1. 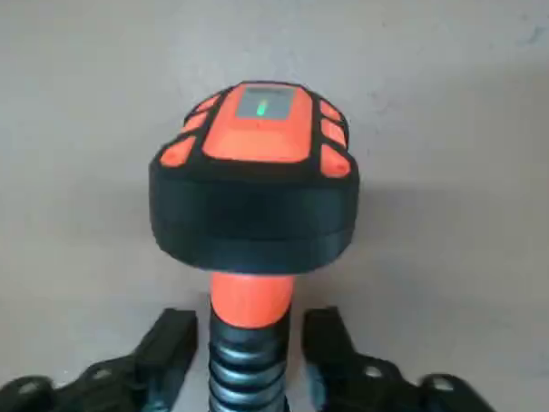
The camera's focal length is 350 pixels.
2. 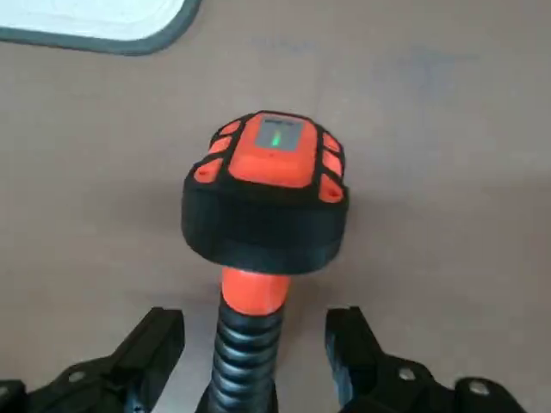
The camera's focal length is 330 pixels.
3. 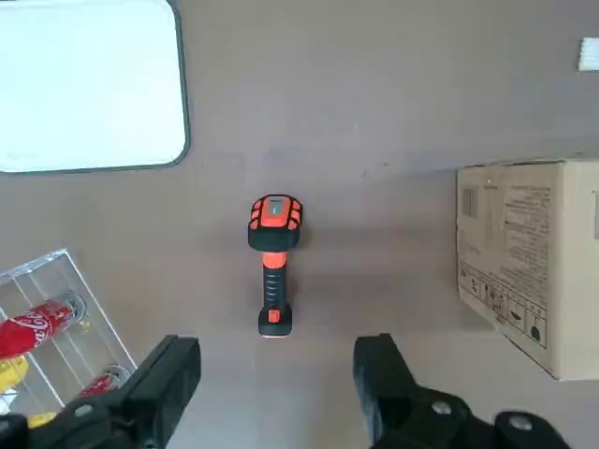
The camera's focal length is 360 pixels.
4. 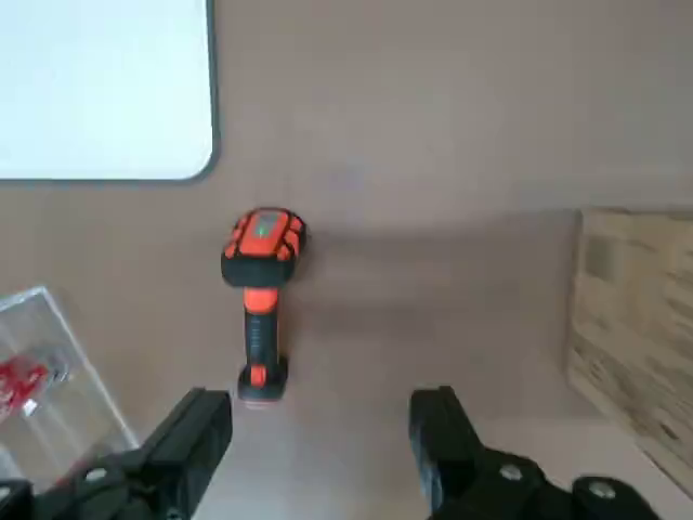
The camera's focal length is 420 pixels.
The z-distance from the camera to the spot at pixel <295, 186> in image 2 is 12.2 centimetres.
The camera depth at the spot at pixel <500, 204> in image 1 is 18.2 centimetres.
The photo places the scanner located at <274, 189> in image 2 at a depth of 11.8 centimetres.
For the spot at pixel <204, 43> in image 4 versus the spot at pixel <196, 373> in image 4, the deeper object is the spot at pixel <196, 373> in image 4.
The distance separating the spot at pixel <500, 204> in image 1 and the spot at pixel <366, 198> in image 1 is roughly 7.0 centimetres.
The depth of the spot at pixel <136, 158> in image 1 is 18.4 centimetres.
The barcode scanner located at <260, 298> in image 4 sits 40.0 centimetres from the camera.
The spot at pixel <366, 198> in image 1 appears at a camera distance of 18.4 centimetres.
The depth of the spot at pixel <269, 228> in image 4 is 41.4 centimetres.
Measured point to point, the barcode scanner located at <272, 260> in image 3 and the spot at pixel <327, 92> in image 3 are 25.3 centimetres apart.
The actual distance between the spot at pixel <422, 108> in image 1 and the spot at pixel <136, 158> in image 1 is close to 14.9 centimetres.
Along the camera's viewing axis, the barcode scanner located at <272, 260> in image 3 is 48.5 centimetres out.
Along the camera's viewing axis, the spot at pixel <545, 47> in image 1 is 17.1 centimetres out.
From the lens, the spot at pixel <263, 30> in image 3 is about 51.0 centimetres away.
